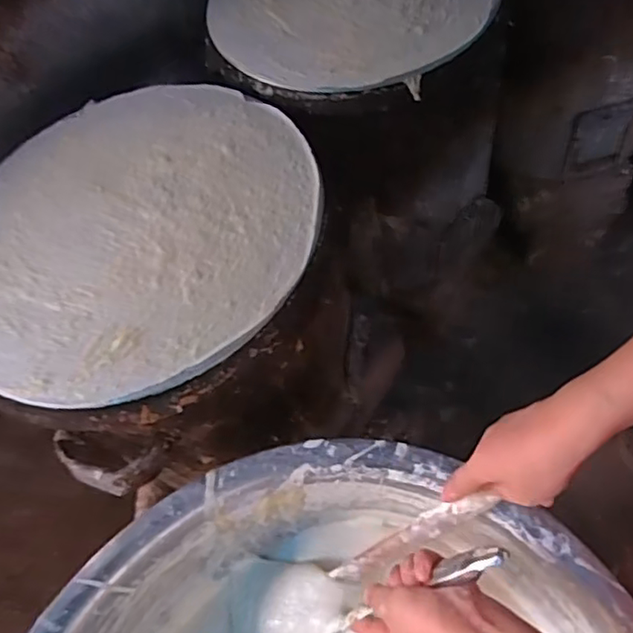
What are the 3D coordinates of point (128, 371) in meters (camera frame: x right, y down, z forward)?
(-0.155, 0.042, 0.526)

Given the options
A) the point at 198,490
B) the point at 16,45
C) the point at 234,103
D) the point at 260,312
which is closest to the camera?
the point at 260,312

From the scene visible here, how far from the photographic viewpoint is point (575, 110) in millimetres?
931

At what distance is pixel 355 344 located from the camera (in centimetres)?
77.7

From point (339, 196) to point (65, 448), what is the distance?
44.6cm

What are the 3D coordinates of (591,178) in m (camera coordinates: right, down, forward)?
(0.560, -0.279, 1.094)

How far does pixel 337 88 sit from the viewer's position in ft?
2.076

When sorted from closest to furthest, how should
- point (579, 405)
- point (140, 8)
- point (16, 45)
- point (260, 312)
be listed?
point (579, 405)
point (260, 312)
point (16, 45)
point (140, 8)

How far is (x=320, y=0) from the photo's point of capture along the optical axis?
697 mm

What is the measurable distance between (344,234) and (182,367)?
22.1cm

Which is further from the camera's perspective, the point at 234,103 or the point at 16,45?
the point at 16,45

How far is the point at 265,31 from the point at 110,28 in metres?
0.297

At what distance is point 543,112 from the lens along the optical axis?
36.96 inches

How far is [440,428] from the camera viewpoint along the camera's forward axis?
1.323 meters

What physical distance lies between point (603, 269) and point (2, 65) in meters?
1.287

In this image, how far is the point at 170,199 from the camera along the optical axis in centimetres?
59.3

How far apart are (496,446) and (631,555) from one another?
1.375ft

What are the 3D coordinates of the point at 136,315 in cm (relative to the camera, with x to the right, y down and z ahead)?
(-15.6, -0.4, 54.4)

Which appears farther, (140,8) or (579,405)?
(140,8)

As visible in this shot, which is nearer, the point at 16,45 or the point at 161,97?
the point at 161,97

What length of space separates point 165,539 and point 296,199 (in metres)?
0.336

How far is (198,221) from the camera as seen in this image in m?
0.576

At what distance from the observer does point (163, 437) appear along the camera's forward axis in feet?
2.002
